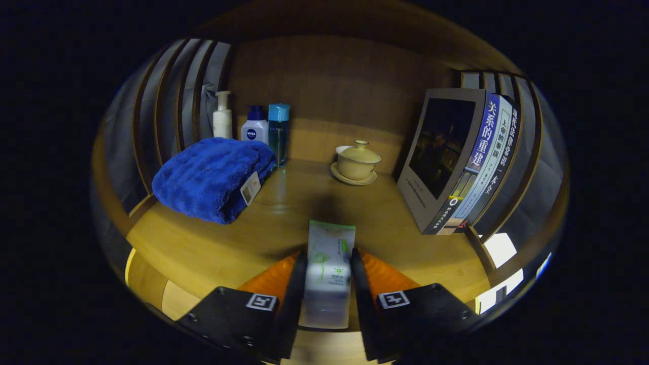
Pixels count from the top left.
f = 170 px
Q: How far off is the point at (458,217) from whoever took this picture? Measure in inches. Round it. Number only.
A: 8
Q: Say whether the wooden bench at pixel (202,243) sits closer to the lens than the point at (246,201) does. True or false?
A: true
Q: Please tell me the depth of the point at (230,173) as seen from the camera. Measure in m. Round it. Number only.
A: 0.20
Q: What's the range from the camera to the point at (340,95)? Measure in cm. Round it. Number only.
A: 31
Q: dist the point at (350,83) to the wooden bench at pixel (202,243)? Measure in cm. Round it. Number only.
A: 43
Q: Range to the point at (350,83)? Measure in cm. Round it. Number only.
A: 30
